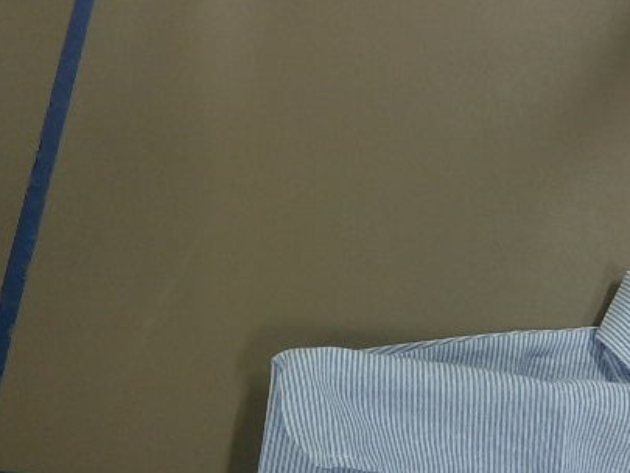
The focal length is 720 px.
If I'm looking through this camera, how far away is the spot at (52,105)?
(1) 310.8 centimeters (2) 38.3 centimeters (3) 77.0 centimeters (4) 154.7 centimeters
(2) 38.3 centimeters
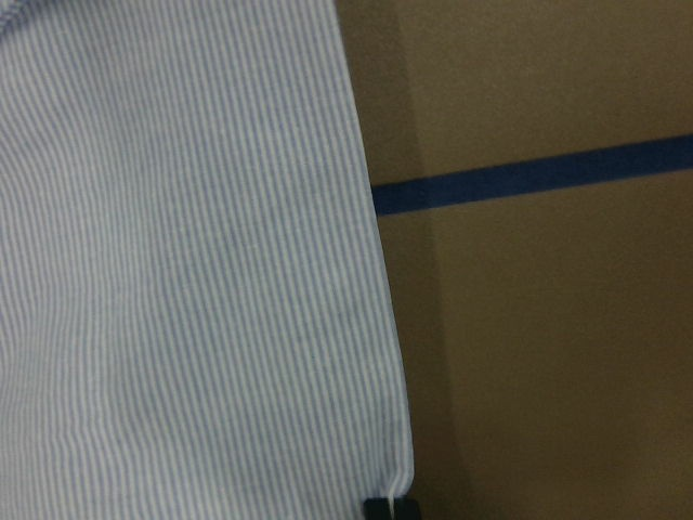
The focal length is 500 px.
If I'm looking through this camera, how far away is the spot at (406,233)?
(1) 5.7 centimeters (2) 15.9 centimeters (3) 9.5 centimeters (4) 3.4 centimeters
(2) 15.9 centimeters
